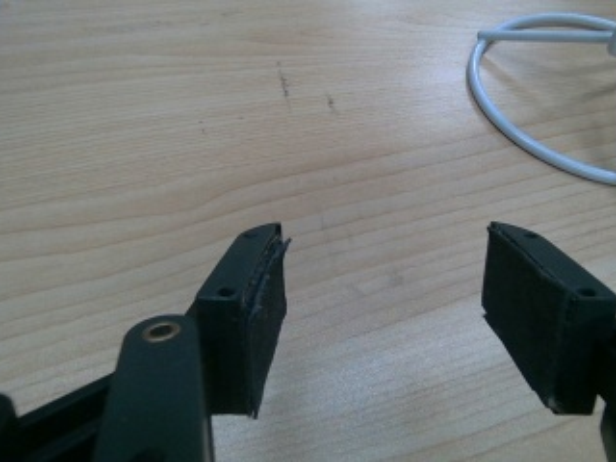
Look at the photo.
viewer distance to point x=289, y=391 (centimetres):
13.5
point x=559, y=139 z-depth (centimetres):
19.4
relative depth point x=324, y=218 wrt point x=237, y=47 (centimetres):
-6.6
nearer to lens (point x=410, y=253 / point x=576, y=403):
point x=576, y=403
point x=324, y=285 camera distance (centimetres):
15.5
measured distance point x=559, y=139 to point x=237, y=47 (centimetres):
17.8
